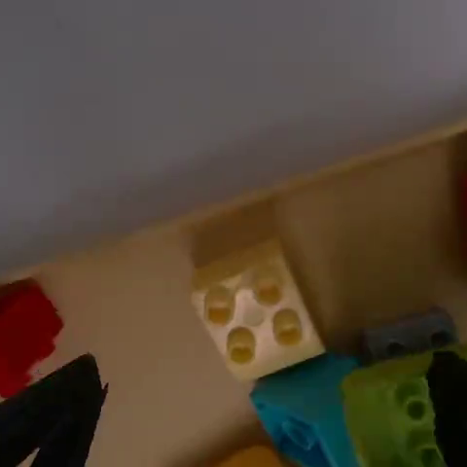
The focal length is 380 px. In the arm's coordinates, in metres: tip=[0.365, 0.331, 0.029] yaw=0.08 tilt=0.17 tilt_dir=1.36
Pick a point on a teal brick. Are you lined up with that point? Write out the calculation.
Teal brick: at (305, 413)
Where the gripper would land: (262, 317)
Error right in the image ≈ 0.013 m
Error up in the image ≈ -0.032 m
Image right, in the arm's axes = (cos(yaw), sin(yaw)) = (cos(0.08), sin(0.08)) = (0.997, 0.080)
Image up, in the arm's axes = (-sin(yaw), cos(yaw)) = (-0.080, 0.997)
Move = error right × image right + error up × image up = 0.013 × (0.997, 0.080) + (-0.032) × (-0.080, 0.997) = (0.016, -0.031) m
Goal = tip + move = (0.365, 0.331) + (0.016, -0.031) = (0.381, 0.300) m
Length of the move = √(0.016² + (-0.031)²) = 0.035 m
Lined up (within 0.02 m)? 0.035 ≥ 0.02, so no
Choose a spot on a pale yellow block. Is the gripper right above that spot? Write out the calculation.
Pale yellow block: at (255, 309)
Where the gripper would land: (262, 317)
Error right in the image ≈ -0.003 m
Error up in the image ≈ 0.002 m
Image right, in the arm's axes = (cos(yaw), sin(yaw)) = (cos(0.08), sin(0.08)) = (0.997, 0.080)
Image up, in the arm's axes = (-sin(yaw), cos(yaw)) = (-0.080, 0.997)
Move = error right × image right + error up × image up = -0.003 × (0.997, 0.080) + 0.002 × (-0.080, 0.997) = (-0.003, 0.002) m
Goal = tip + move = (0.365, 0.331) + (-0.003, 0.002) = (0.362, 0.333) m
Length of the move = √((-0.003)² + 0.002²) = 0.004 m
Lined up (within 0.02 m)? 0.004 < 0.02, so yes
